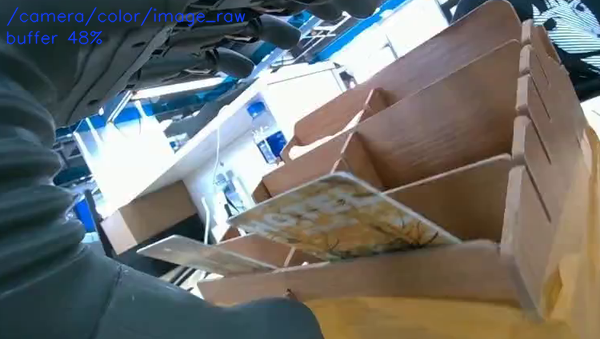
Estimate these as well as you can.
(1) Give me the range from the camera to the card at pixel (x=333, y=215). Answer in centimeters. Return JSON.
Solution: {"answer_cm": 9.2}
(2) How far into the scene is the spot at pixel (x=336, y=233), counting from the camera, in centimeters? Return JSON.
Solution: {"answer_cm": 10.4}
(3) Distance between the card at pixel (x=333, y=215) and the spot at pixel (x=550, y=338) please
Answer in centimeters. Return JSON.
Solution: {"answer_cm": 6.1}
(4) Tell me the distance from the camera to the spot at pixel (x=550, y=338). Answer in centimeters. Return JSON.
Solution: {"answer_cm": 8.2}
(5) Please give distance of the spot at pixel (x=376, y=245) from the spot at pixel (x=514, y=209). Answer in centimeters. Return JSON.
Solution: {"answer_cm": 3.9}
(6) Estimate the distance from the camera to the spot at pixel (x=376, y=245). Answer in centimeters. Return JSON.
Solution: {"answer_cm": 10.7}
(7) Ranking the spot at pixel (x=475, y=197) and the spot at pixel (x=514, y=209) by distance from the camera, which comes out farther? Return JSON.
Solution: {"answer": "spot at pixel (x=475, y=197)"}
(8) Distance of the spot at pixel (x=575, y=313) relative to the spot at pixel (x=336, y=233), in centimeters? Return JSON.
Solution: {"answer_cm": 6.3}
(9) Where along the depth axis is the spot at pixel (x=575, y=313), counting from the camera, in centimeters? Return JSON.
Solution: {"answer_cm": 8.4}
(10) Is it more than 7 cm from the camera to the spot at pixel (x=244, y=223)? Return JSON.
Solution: {"answer": true}
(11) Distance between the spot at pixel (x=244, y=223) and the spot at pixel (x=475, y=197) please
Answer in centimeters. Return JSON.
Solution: {"answer_cm": 7.8}
